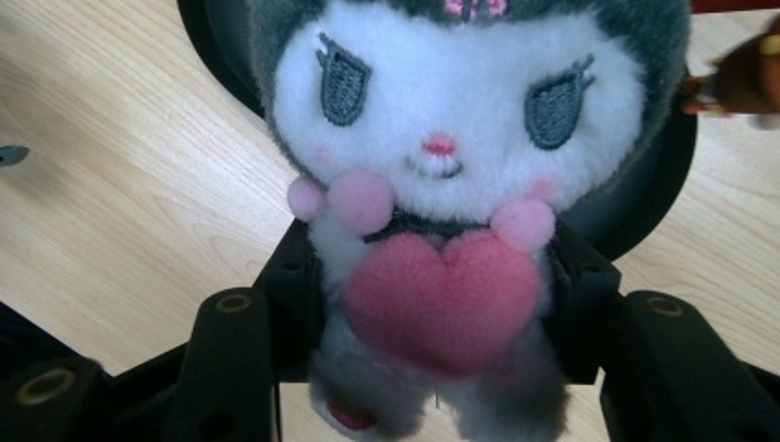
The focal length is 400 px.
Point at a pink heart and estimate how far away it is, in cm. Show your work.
Position in the image: (440, 308)
Edge pixels: (374, 251), (511, 340)
Apparent span = √((511 − 374)² + (340 − 251)²) = 163 px
Physical span ≈ 2.8 cm
Depth = focal length × physical span ÷ apparent span = 400 × 2.8 ÷ 163 = 6.9 cm
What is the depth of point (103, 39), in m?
0.248
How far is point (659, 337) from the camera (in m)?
0.060
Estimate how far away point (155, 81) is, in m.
0.250
